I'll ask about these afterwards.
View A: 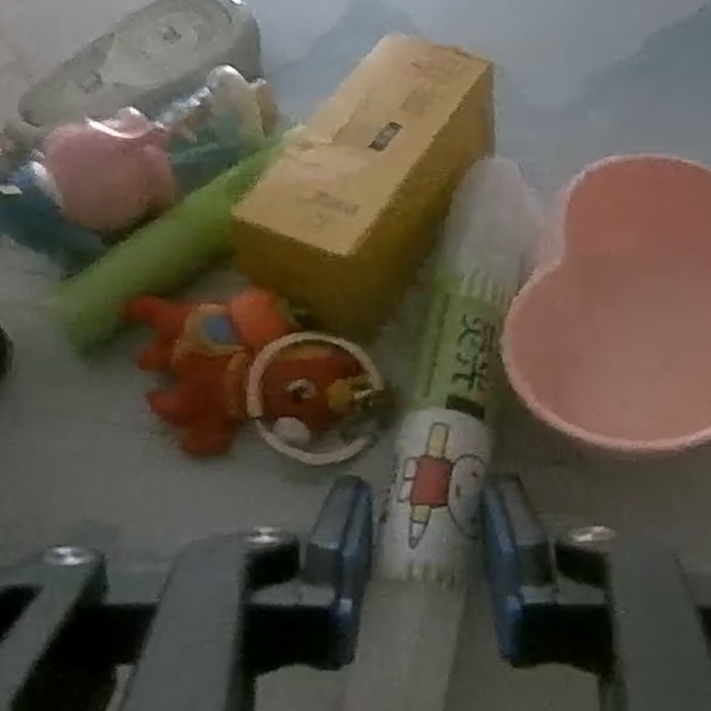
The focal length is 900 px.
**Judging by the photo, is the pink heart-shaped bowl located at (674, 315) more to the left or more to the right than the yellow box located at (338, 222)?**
right

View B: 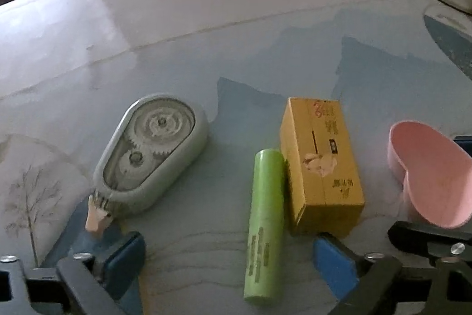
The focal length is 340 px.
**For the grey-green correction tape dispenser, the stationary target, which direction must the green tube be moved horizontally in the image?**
left

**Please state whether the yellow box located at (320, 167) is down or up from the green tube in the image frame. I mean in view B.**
up

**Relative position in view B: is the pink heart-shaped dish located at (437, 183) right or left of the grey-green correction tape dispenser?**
right

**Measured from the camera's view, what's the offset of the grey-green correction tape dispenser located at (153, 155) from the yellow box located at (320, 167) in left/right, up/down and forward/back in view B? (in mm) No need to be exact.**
left: 84, up: 6, forward: 19

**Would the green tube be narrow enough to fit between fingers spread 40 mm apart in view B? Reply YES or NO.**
YES

